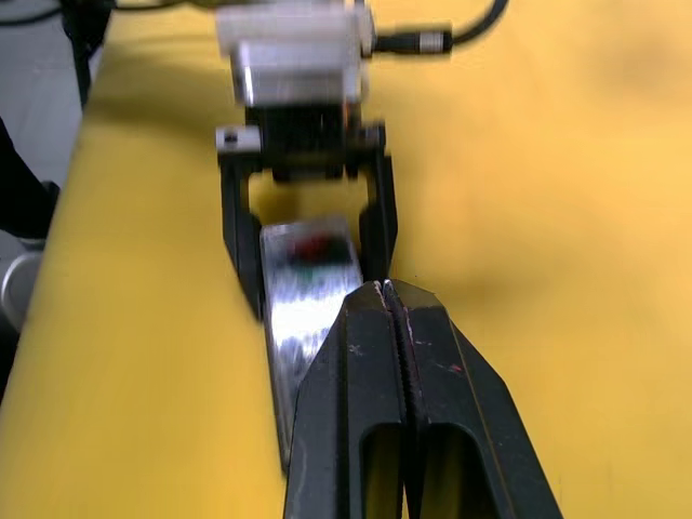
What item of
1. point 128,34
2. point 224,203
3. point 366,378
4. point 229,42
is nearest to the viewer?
point 366,378

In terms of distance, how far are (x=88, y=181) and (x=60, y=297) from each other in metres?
0.07

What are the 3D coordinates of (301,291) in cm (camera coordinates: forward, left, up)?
(16.6, 1.8, -1.3)

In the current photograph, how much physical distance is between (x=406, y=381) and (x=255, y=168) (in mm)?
154

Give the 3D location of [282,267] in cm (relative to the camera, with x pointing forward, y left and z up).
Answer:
(16.9, 2.5, -0.3)

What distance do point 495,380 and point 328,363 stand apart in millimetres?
27

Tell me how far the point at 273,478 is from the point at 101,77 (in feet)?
0.92

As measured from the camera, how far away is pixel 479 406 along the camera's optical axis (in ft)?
0.20

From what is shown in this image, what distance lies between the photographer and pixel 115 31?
310mm

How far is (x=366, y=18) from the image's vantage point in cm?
13.6

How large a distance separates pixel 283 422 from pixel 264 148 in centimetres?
11.3

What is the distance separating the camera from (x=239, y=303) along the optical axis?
19.9 centimetres

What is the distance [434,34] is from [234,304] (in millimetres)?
143

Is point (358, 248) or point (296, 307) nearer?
point (296, 307)

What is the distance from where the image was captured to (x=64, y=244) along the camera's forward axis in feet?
0.71

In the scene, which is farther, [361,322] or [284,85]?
[284,85]

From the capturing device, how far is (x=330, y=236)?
0.570 ft

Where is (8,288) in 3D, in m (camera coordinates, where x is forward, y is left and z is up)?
(0.290, 0.238, -0.020)

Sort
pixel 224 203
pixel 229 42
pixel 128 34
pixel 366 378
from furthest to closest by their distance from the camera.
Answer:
1. pixel 128 34
2. pixel 224 203
3. pixel 229 42
4. pixel 366 378

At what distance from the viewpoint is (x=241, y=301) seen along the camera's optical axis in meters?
0.20

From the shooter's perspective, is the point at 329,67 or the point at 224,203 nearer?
the point at 329,67

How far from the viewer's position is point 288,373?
0.15 meters

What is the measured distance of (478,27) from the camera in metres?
0.16
